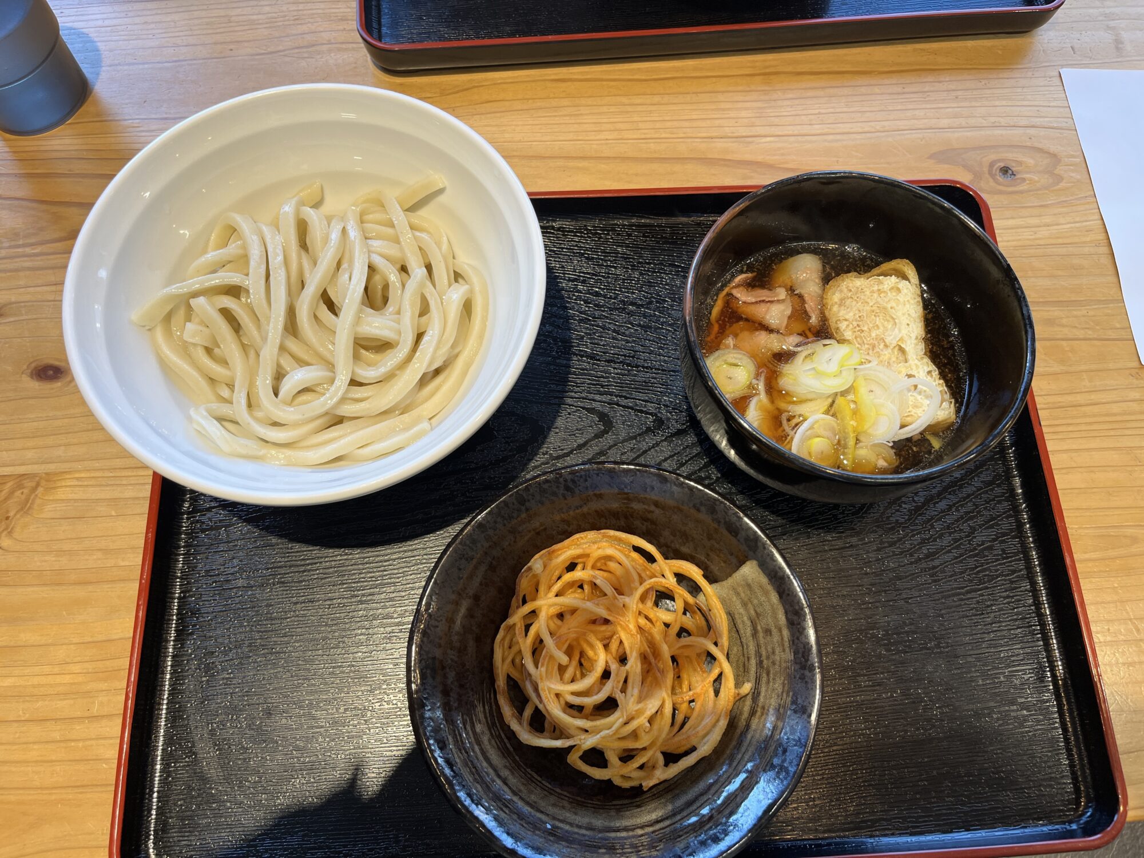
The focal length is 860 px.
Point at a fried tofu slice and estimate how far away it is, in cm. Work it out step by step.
Position in the image: (889, 328)
Edges: (854, 273), (948, 424)
Apparent size = sqrt((948 - 854)^2 + (424 - 273)^2) = 178 px
Actual size: about 7.8 cm
Distance from the camera = focal length * actual size / apparent size = 860 * 7.8 / 178 = 37.7 cm
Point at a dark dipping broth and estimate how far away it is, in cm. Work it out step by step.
Position in the image: (802, 326)
Edges: (722, 282), (964, 399)
Apparent size = sqrt((964 - 722)^2 + (399 - 282)^2) = 269 px
Actual size: about 12.0 cm
Distance from the camera = focal length * actual size / apparent size = 860 * 12.0 / 269 = 38.4 cm
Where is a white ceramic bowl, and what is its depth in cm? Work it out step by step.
Position in the image: (258, 183)
Edges: (66, 344), (519, 183)
Apparent size = sqrt((519 - 66)^2 + (344 - 183)^2) = 481 px
Actual size: about 20.3 cm
Distance from the camera = focal length * actual size / apparent size = 860 * 20.3 / 481 = 36.3 cm
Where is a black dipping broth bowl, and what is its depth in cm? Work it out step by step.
Position in the image: (885, 237)
Edges: (686, 285), (1033, 350)
Apparent size = sqrt((1033 - 686)^2 + (350 - 285)^2) = 353 px
Actual size: about 14.9 cm
Distance from the camera = focal length * actual size / apparent size = 860 * 14.9 / 353 = 36.3 cm
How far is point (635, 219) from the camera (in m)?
0.440
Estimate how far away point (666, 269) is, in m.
0.430
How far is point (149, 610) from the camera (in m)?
0.366
